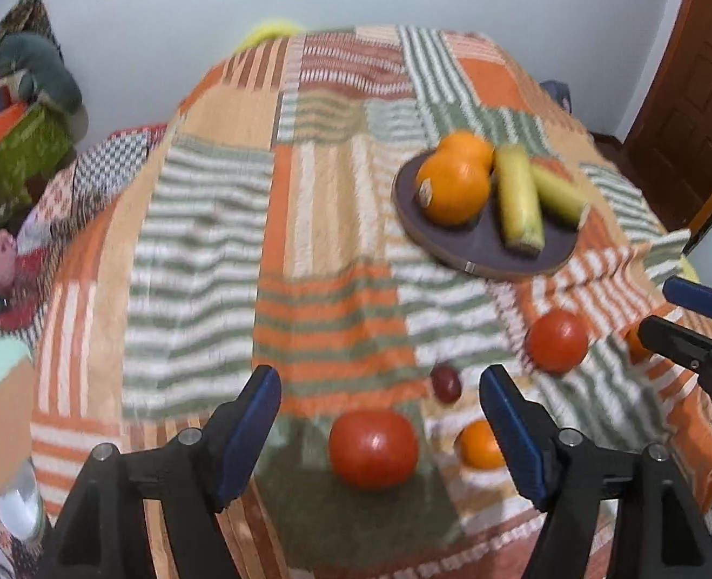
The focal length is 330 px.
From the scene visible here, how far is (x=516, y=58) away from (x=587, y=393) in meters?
1.616

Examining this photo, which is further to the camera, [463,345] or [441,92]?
[441,92]

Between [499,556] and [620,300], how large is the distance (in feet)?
0.837

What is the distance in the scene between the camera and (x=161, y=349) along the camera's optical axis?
0.227 metres

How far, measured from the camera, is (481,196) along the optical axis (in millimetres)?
264

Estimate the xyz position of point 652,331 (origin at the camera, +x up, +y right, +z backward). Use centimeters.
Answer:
(-2.2, 15.0, -11.7)

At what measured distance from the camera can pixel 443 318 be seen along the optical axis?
0.232 m

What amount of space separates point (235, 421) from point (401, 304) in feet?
0.575

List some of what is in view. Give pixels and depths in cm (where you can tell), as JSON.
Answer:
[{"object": "dark round plate", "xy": [438, 248], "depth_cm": 26.3}, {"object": "wooden door", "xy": [705, 92]}, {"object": "dark plum", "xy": [446, 381], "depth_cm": 19.5}]

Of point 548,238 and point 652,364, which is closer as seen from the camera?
point 652,364

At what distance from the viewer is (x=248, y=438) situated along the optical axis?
85 mm

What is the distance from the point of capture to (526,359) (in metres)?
0.216

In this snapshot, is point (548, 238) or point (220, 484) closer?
point (220, 484)

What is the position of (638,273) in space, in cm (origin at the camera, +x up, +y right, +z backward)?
(1.7, 31.4, -27.1)

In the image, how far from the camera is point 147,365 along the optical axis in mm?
217

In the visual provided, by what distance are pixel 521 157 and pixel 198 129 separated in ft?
1.167

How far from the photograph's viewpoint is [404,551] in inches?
5.27

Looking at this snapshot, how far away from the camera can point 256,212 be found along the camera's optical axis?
0.314 meters
